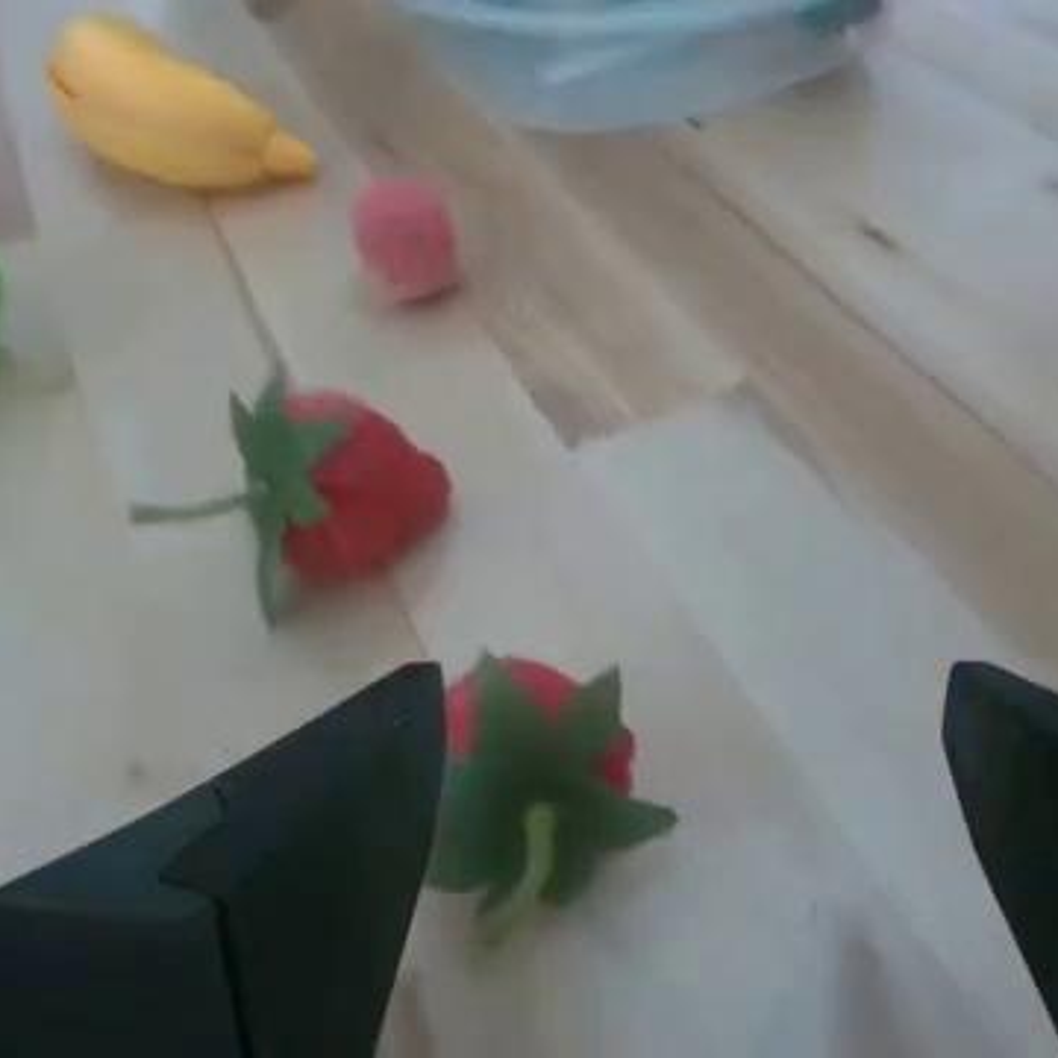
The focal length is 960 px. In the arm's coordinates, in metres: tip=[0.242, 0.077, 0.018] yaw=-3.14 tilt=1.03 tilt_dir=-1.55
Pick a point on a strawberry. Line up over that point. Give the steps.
Strawberry: at (542, 809)
Where the gripper would land: (687, 840)
Gap right in the picture ≈ -0.021 m
Gap up in the picture ≈ -0.002 m
Picture right, in the arm's axes = (cos(yaw), sin(yaw)) = (cos(-3.14), sin(-3.14)) = (-1.000, -0.002)
Picture up, in the arm's axes = (-sin(yaw), cos(yaw)) = (0.002, -1.000)
Move = gap right × picture right + gap up × picture up = -0.021 × (-1.000, -0.002) + (-0.002) × (0.002, -1.000) = (0.021, 0.002) m
Goal = tip + move = (0.242, 0.077) + (0.021, 0.002) = (0.263, 0.079) m
Length of the move = √(0.021² + 0.002²) = 0.021 m
Already lined up (within 0.02 m)? 0.021 ≥ 0.02, so no
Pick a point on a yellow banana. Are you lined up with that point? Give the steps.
Yellow banana: at (151, 113)
Where the gripper would land: (687, 840)
Gap right in the picture ≈ -0.133 m
Gap up in the picture ≈ 0.187 m
Picture right, in the arm's axes = (cos(yaw), sin(yaw)) = (cos(-3.14), sin(-3.14)) = (-1.000, -0.002)
Picture up, in the arm's axes = (-sin(yaw), cos(yaw)) = (0.002, -1.000)
Move = gap right × picture right + gap up × picture up = -0.133 × (-1.000, -0.002) + 0.187 × (0.002, -1.000) = (0.133, -0.187) m
Goal = tip + move = (0.242, 0.077) + (0.133, -0.187) = (0.375, -0.110) m
Length of the move = √(0.133² + (-0.187)²) = 0.229 m
Lined up (within 0.02 m)? 0.229 ≥ 0.02, so no
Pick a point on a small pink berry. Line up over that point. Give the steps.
Small pink berry: at (401, 216)
Where the gripper would land: (687, 840)
Gap right in the picture ≈ -0.059 m
Gap up in the picture ≈ 0.136 m
Picture right, in the arm's axes = (cos(yaw), sin(yaw)) = (cos(-3.14), sin(-3.14)) = (-1.000, -0.002)
Picture up, in the arm's axes = (-sin(yaw), cos(yaw)) = (0.002, -1.000)
Move = gap right × picture right + gap up × picture up = -0.059 × (-1.000, -0.002) + 0.136 × (0.002, -1.000) = (0.059, -0.136) m
Goal = tip + move = (0.242, 0.077) + (0.059, -0.136) = (0.301, -0.059) m
Length of the move = √(0.059² + (-0.136)²) = 0.148 m
Already lined up (within 0.02 m)? 0.148 ≥ 0.02, so no
